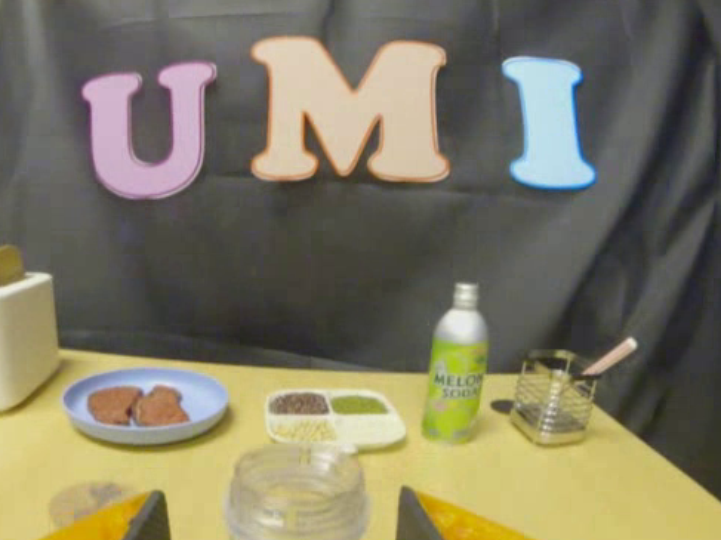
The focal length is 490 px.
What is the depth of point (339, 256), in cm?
83.2
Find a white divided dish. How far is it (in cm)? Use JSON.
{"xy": [323, 425], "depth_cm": 50.7}
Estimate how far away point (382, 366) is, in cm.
86.3
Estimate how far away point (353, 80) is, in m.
0.76
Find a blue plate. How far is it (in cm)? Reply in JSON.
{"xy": [205, 395], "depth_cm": 56.7}
